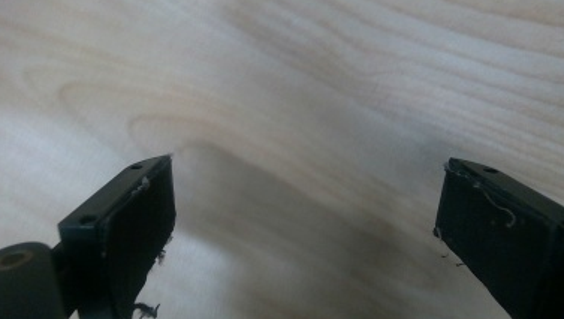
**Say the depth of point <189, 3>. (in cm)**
About 12.2 cm.

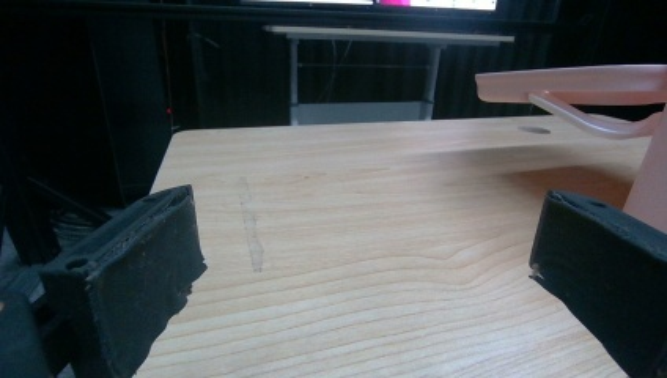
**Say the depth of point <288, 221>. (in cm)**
About 27.0 cm.

